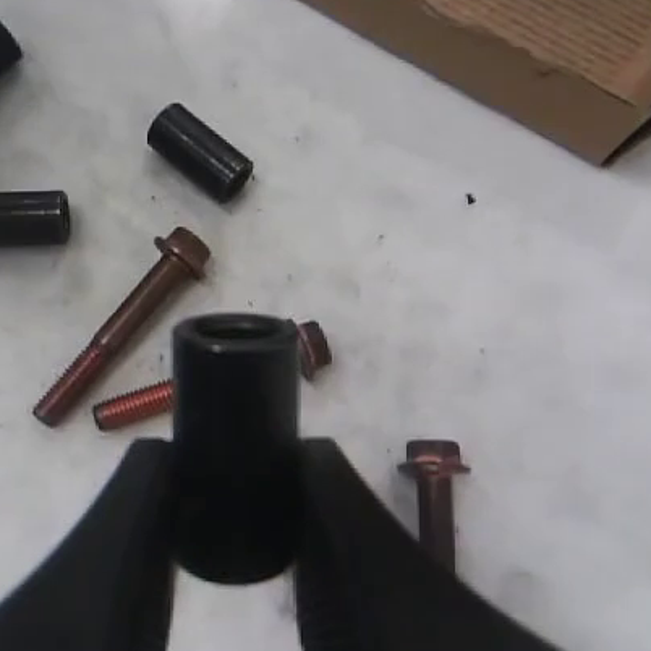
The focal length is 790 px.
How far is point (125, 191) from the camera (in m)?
0.271
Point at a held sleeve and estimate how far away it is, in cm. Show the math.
Location: (235, 442)
Endpoints: (237, 313), (237, 583)
Size in the image = 583 - 313 = 270 px
True size ≈ 3.7 cm
Distance = focal length * true size / size in the image = 790 * 3.7 / 270 = 10.8 cm
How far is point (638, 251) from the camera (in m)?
0.267
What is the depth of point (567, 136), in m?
0.271
